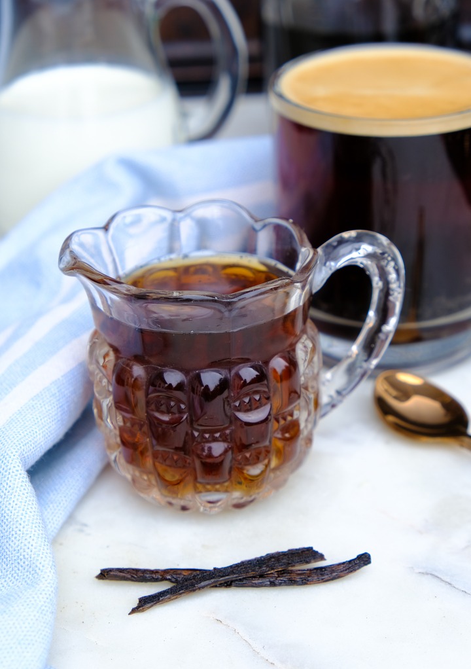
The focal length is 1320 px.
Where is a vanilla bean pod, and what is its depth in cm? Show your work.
Location: (248, 580)
Edge pixels: (96, 577), (371, 560)
Size in pixels = sqrt((371 - 96)^2 + (577 - 560)^2) = 276 px
Physical size ≈ 7.7 cm
Distance from the camera = focal length * physical size / size in pixels = 1320 * 7.7 / 276 = 36.8 cm
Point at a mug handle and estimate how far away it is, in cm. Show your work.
Location: (378, 310)
Edge pixels: (324, 415), (371, 233)
Size in pixels = sqrt((371 - 324)^2 + (415 - 233)^2) = 188 px
Physical size ≈ 5.8 cm
Distance from the camera = focal length * physical size / size in pixels = 1320 * 5.8 / 188 = 40.7 cm
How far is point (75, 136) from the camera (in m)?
0.503
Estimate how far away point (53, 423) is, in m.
0.395
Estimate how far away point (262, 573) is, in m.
0.368
